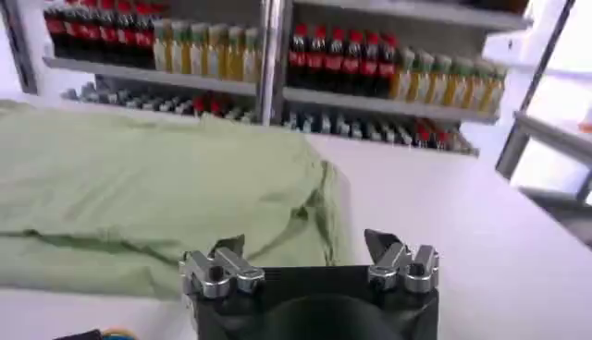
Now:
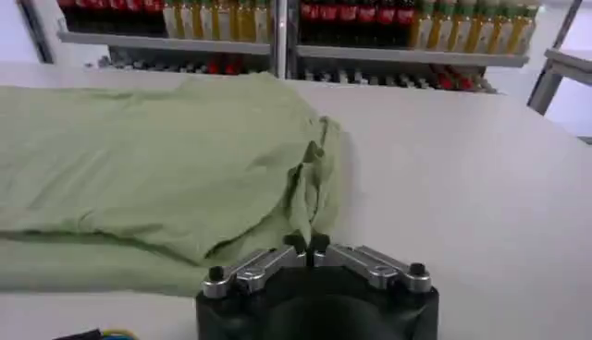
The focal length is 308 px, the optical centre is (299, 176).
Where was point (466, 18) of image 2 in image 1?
[442, 76]
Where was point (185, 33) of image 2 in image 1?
[173, 69]
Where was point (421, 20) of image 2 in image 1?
[401, 75]
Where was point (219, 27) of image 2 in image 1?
[208, 65]
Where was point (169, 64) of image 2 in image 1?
[155, 96]
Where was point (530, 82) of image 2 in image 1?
[501, 139]
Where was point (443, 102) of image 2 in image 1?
[418, 158]
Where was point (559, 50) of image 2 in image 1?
[525, 113]
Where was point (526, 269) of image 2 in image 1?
out of view
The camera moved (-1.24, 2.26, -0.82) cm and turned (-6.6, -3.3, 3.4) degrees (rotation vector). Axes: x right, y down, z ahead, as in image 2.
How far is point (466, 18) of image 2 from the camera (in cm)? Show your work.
Same point in image 1: (442, 76)
Lens distortion: small
Corrected for the turn = (442, 76) rotated by (6.6, 3.3, -3.4) degrees = (464, 22)
Shift in y = 22 - 18 = 4 px, too small to triangulate
Estimated depth ~ 113.1 cm
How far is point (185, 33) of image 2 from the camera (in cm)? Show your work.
Same point in image 1: (173, 69)
Lens distortion: small
Corrected for the turn = (173, 69) rotated by (6.6, 3.3, -3.4) degrees = (181, 38)
Shift in y = 38 - 33 = 5 px, too small to triangulate
Estimated depth ~ 123.4 cm
